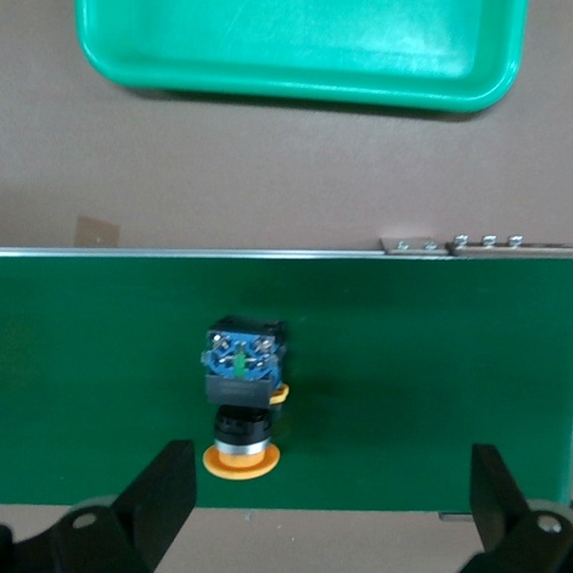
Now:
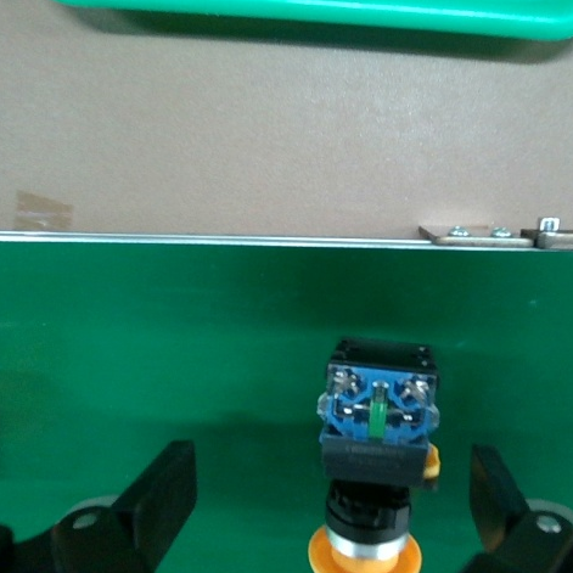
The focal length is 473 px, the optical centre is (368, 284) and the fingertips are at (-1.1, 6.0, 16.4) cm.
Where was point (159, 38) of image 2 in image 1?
[188, 103]
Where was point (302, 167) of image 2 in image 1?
[294, 195]
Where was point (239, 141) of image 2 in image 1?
[246, 177]
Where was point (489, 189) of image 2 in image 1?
[430, 210]
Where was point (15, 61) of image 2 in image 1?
[78, 120]
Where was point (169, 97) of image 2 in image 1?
[194, 146]
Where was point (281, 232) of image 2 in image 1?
[277, 245]
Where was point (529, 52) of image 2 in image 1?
[455, 115]
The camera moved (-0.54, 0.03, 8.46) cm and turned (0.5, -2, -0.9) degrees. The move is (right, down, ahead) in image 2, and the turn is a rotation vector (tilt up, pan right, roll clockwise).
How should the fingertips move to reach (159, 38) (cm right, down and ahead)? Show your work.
Same point in image 1: (188, 103)
Lens distortion: small
With the camera's turn undone = (188, 103) rotated by (-0.5, 2, 0.9) degrees = (210, 107)
Parallax in y = 107 − 38 = 69 px
Pixels from centre = 107 − 284 = -177 px
Depth = (focal length × move down − pixels from centre × move ahead) / parallax = (473 × 0.03 − (-177) × 8.46) / 69 = (14.19 − (-1497.42)) / 69 = 1511.61 / 69 = 21.9 cm
Right of the camera ≈ -9.8 cm
Down from the camera ≈ -11.5 cm
From the fingertips = (right, down, depth) − fingertips = (-9.8, -11.5, 21.9) − (-1.1, 6.0, 16.4) = (-8.7, -17.5, 5.5) cm
Between the fingers? no
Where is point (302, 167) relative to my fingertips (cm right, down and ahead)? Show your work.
Same point in image 1: (294, 195)
Lens distortion: small
With the camera's turn undone = (294, 195) rotated by (-0.5, 2, 0.9) degrees = (312, 199)
Parallax in y = 199 − 167 = 32 px
Pixels from centre = 199 − 284 = -85 px
Depth = (focal length × move down − pixels from centre × move ahead) / parallax = (473 × 0.03 − (-85) × 8.46) / 32 = (14.19 − (-719.1)) / 32 = 733.29 / 32 = 22.9 cm
Right of the camera = (x − centre x) × depth / focal length = (302 − 368) × 22.9 / 473 = -3.2 cm
Down from the camera = (y − centre y) × depth / focal length = (167 − 284) × 22.9 / 473 = -5.7 cm
From the fingertips = (right, down, depth) − fingertips = (-3.2, -5.7, 22.9) − (-1.1, 6.0, 16.4) = (-2.1, -11.7, 6.5) cm
Between the fingers? no
